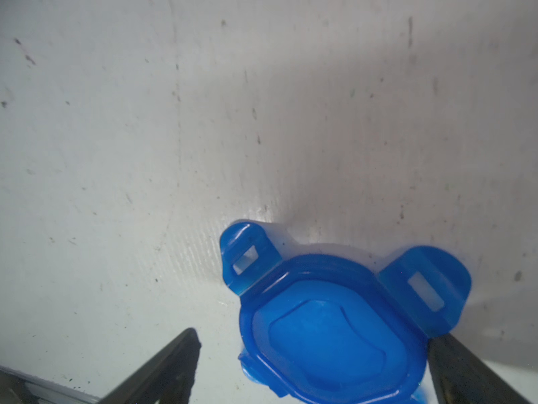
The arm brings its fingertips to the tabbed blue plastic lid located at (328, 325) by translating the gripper 1 cm right, 1 cm up and 0 cm forward.
